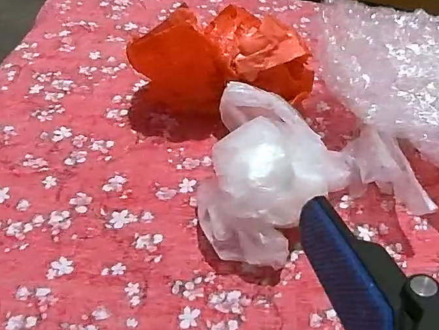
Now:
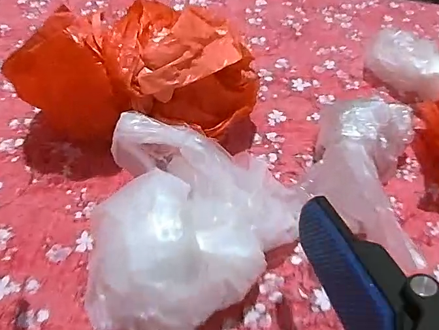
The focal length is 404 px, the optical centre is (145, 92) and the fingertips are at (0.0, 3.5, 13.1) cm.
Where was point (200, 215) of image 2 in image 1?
[289, 150]
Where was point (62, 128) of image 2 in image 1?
[161, 102]
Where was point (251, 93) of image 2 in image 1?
[309, 82]
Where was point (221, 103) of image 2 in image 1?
[289, 86]
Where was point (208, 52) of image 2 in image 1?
[282, 47]
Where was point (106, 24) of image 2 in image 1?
[204, 22]
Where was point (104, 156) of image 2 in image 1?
[198, 124]
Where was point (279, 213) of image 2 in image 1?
[332, 168]
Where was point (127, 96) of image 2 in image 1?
[224, 75]
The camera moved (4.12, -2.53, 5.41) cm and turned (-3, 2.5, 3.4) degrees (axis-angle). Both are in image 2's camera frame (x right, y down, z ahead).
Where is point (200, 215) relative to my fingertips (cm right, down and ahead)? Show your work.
Same point in image 1: (289, 150)
Lens distortion: small
Without the rotation = (289, 150) rotated by (3, -2.5, -3.4) degrees = (271, 120)
Shift in y = 120 − 215 = -95 px
Pixels from centre = 120 − 92 = 28 px
Depth = (focal length × move down − pixels from centre × move ahead) ÷ shift = (404 × (-2.53) − 28 × 5.41) ÷ (-95) = (-1022.12 − 151.48) ÷ (-95) = -1173.6 ÷ (-95) = 12.4 cm
Right of the camera ≈ 1.7 cm
Down from the camera ≈ 3.9 cm
Offset = (right, down, depth) − fingertips = (1.7, 3.9, 12.4) − (0.0, 3.5, 13.1) = (1.7, 0.4, -0.7) cm
Between the fingers? yes
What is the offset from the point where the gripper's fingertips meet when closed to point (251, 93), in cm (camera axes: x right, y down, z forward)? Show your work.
Same point in image 1: (309, 82)
Lens distortion: noticeable, but triangulation still works here
Without the rotation = (309, 82) rotated by (3, -2.5, -3.4) degrees = (288, 52)
Shift in y = 52 − 93 = -41 px
Pixels from centre = 52 − 92 = -40 px
Depth = (focal length × move down − pixels from centre × move ahead) ÷ shift = (404 × (-2.53) − (-40) × 5.41) ÷ (-41) = (-1022.12 − (-216.4)) ÷ (-41) = -805.72 ÷ (-41) = 19.7 cm
Right of the camera ≈ 5.3 cm
Down from the camera ≈ 0.1 cm
Offset = (right, down, depth) − fingertips = (5.3, 0.1, 19.7) − (0.0, 3.5, 13.1) = (5.3, -3.4, 6.6) cm
Between the fingers? no
